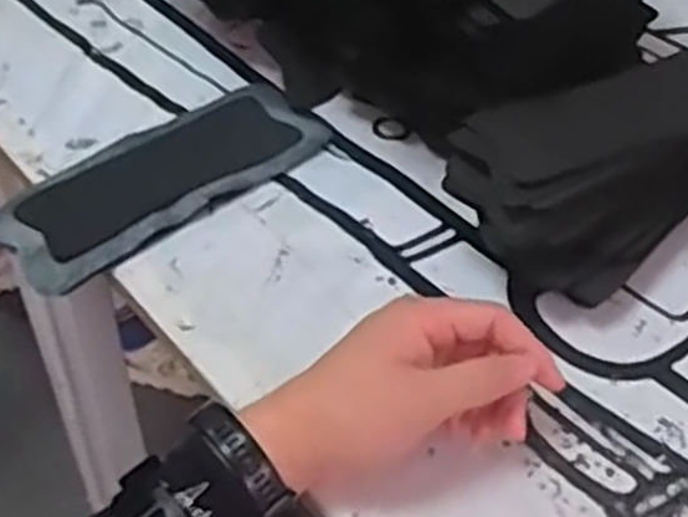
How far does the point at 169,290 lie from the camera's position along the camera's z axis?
0.576 m

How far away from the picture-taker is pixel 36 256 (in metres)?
0.590

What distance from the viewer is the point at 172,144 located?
2.185ft

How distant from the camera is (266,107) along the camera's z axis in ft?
2.285

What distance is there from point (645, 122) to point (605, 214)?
0.066 metres

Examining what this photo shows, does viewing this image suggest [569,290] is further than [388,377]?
Yes

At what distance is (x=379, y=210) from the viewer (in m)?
0.626

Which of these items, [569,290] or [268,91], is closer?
[569,290]

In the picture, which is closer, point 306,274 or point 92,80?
point 306,274

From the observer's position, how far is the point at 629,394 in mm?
516

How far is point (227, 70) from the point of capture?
76.8 centimetres

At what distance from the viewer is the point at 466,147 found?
54.0 cm

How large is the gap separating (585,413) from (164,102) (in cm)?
40.1

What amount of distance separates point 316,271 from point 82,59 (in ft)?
0.992

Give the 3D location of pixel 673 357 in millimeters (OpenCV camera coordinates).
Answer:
(198, 59, 542)

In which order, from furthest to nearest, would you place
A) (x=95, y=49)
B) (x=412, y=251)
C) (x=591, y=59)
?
1. (x=95, y=49)
2. (x=591, y=59)
3. (x=412, y=251)

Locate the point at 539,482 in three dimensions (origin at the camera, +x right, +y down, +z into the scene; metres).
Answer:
(0.102, 0.117, 0.482)

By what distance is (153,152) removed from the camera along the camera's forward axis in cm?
66.0

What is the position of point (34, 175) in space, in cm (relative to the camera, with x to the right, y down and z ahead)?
(-21.8, -5.9, 65.7)

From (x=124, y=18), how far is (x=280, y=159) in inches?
9.86

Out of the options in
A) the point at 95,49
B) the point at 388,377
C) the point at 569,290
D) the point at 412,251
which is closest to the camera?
the point at 388,377

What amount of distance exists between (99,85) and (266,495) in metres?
0.411

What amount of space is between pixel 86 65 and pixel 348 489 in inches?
17.27
